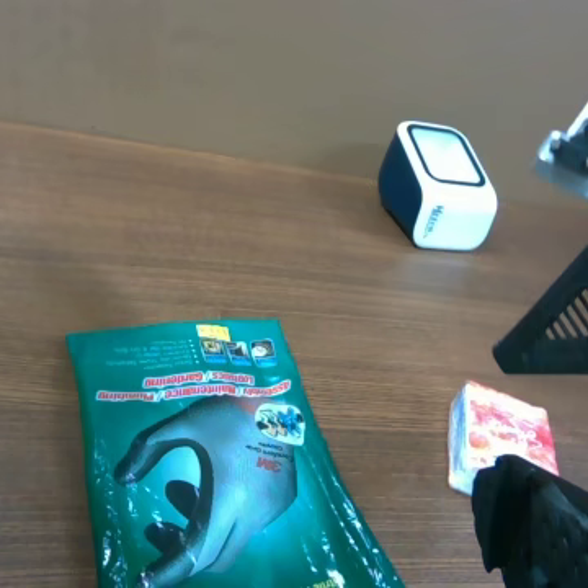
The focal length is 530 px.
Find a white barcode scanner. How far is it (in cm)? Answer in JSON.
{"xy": [433, 182], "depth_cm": 50.9}
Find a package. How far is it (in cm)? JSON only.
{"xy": [222, 508], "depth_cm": 24.6}
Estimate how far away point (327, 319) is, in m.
0.408
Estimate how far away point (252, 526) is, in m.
0.242
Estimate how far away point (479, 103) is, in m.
0.607
